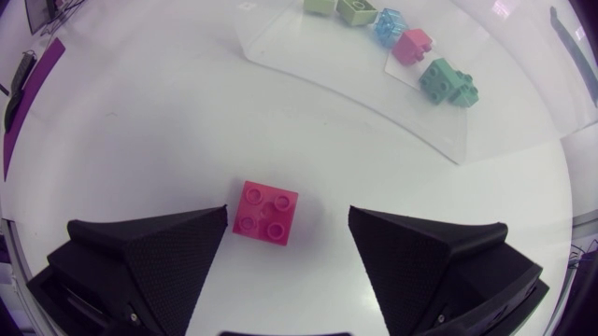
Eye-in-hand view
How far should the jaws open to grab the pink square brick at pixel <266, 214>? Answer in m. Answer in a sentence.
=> Width-wise, the pink square brick at pixel <266, 214> comes in at 0.032m.
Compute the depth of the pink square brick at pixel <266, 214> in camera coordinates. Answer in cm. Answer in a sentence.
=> Measured from the camera, the pink square brick at pixel <266, 214> is 11.5cm away.
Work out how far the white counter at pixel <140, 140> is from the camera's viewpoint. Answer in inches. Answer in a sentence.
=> The depth of the white counter at pixel <140, 140> is 5.7in.
